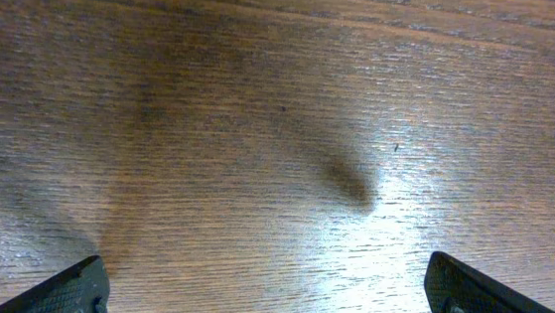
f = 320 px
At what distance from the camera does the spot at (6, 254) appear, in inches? 3.4
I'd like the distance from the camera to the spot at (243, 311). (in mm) 110
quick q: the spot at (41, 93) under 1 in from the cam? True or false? false
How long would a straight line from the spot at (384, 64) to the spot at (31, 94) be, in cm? 9.0
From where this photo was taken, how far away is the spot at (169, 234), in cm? 9.4
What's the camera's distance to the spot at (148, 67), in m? 0.078
